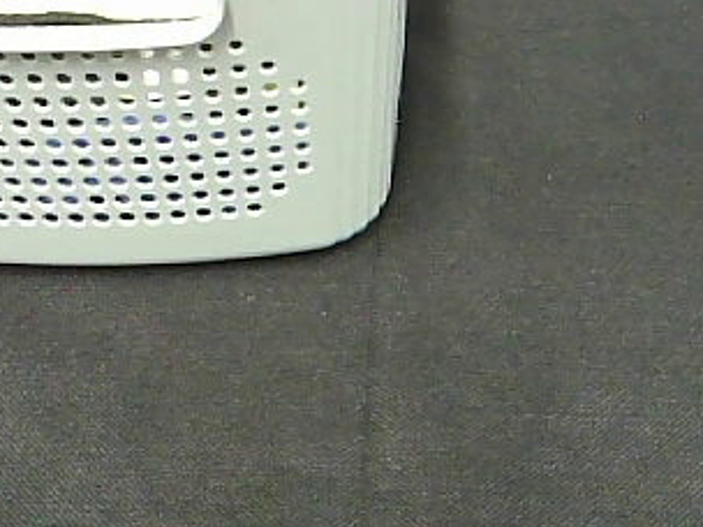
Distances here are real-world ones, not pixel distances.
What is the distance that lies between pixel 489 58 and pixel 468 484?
0.730 ft

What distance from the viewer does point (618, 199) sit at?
466 mm

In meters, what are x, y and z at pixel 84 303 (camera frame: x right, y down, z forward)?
(-0.104, 0.016, 0.440)

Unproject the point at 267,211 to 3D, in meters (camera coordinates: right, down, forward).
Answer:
(-0.032, -0.019, 0.427)

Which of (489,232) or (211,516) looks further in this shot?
(489,232)

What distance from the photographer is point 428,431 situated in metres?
0.395

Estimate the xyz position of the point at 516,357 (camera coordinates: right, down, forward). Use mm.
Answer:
(60, 34, 415)

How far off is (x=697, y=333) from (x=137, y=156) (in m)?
0.211

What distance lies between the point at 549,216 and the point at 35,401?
8.34 inches

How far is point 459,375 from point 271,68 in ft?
0.418

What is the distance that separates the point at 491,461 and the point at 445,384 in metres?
0.035

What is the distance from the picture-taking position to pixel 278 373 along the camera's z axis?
0.414 metres

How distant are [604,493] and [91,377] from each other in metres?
0.186

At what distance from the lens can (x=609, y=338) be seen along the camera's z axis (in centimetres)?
41.9

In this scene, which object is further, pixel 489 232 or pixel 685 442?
pixel 489 232

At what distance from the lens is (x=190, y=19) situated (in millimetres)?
364

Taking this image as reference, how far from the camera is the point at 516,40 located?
1.757 ft

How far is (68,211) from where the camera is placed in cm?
42.2

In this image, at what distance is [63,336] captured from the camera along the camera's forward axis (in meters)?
0.429

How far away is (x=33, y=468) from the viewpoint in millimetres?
390

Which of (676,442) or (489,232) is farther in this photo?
(489,232)
